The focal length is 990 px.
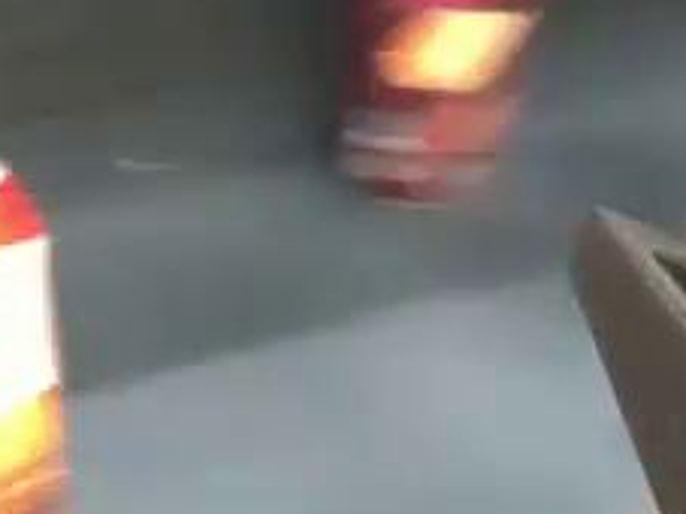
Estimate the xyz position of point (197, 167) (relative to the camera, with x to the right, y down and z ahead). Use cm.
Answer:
(-8.0, -4.9, 54.4)

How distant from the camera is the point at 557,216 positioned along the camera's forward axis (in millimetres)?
547

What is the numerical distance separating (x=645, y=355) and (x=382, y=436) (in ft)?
0.90

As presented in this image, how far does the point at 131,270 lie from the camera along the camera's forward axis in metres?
0.46

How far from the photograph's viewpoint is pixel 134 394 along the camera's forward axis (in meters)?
0.39

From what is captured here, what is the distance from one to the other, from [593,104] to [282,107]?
0.21 metres

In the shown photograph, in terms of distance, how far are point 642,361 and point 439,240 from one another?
0.39m

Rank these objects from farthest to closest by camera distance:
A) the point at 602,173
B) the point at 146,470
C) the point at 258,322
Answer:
the point at 602,173
the point at 258,322
the point at 146,470

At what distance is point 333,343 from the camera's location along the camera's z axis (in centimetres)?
43.1

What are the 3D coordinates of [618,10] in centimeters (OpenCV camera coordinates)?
(16.4, -15.2, 67.3)

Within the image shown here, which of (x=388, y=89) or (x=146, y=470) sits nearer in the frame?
(x=146, y=470)

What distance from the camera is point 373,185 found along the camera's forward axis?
0.54 meters

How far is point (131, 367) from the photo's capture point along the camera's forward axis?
0.40m

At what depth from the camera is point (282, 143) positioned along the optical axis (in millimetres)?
570

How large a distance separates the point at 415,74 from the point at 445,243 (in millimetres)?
83

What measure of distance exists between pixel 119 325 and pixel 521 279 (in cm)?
18.9

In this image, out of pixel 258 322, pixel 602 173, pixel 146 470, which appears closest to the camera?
pixel 146 470

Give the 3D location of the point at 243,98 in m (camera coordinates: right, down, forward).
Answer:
(-0.055, -0.086, 0.543)

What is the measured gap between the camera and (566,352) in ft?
1.46

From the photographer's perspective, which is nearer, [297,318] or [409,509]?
[409,509]

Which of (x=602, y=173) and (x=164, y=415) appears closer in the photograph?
(x=164, y=415)

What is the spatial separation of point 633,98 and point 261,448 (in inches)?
15.88

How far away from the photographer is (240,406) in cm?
39.0
